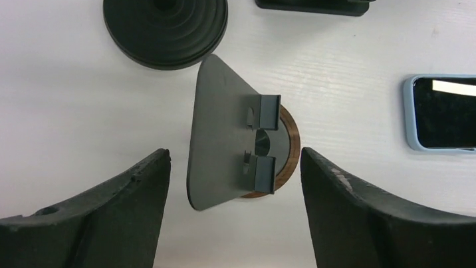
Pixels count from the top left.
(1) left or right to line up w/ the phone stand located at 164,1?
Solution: Should be left.
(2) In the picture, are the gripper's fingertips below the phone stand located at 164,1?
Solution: Yes.
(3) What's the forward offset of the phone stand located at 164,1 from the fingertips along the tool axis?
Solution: The phone stand located at 164,1: 149 mm.
